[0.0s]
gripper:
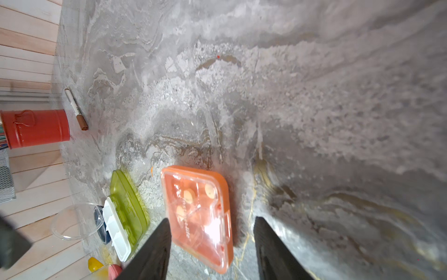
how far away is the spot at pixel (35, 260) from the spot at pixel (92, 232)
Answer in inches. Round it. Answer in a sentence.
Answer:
The actual distance between the spot at pixel (92, 232) and the spot at pixel (35, 260) is close to 14 inches.
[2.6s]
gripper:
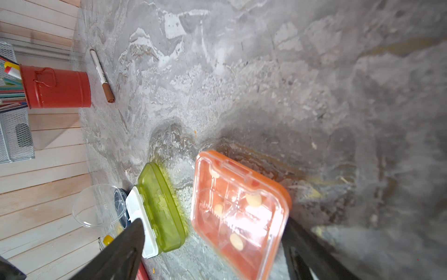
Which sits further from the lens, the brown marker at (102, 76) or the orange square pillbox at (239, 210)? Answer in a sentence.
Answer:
Between the brown marker at (102, 76) and the orange square pillbox at (239, 210), the one that lies farther from the camera is the brown marker.
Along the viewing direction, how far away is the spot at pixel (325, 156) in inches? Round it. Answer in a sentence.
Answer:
By my estimate, the spot at pixel (325, 156) is 3 inches from the camera.
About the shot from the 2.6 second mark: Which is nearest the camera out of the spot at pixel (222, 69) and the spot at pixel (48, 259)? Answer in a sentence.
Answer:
In the comparison between the spot at pixel (222, 69) and the spot at pixel (48, 259), the closer to the camera is the spot at pixel (222, 69).
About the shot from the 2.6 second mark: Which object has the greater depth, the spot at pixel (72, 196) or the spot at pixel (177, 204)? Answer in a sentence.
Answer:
Depth comparison of the spot at pixel (72, 196) and the spot at pixel (177, 204): the farther is the spot at pixel (72, 196).
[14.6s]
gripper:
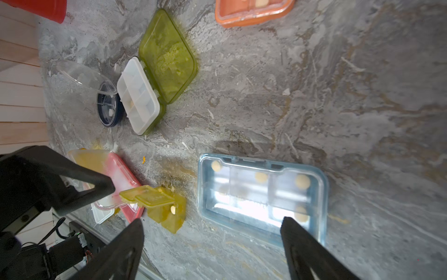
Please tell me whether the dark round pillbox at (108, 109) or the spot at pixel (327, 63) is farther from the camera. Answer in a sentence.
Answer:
Out of the dark round pillbox at (108, 109) and the spot at pixel (327, 63), the one further from the camera is the dark round pillbox at (108, 109).
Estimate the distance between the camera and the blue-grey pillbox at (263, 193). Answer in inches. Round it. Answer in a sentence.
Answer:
Relative to the camera, the blue-grey pillbox at (263, 193) sits at a depth of 6 inches.
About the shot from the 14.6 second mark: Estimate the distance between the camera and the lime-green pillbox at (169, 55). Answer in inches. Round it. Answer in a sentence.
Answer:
The distance from the camera to the lime-green pillbox at (169, 55) is 8 inches.
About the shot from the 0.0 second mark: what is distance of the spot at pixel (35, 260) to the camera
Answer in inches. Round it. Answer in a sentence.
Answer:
The spot at pixel (35, 260) appears at a camera distance of 23 inches.
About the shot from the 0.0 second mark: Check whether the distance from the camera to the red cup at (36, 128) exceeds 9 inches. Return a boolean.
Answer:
true
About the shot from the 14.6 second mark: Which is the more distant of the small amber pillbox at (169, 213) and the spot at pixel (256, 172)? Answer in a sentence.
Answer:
Between the small amber pillbox at (169, 213) and the spot at pixel (256, 172), the one lying at greater depth is the small amber pillbox at (169, 213).
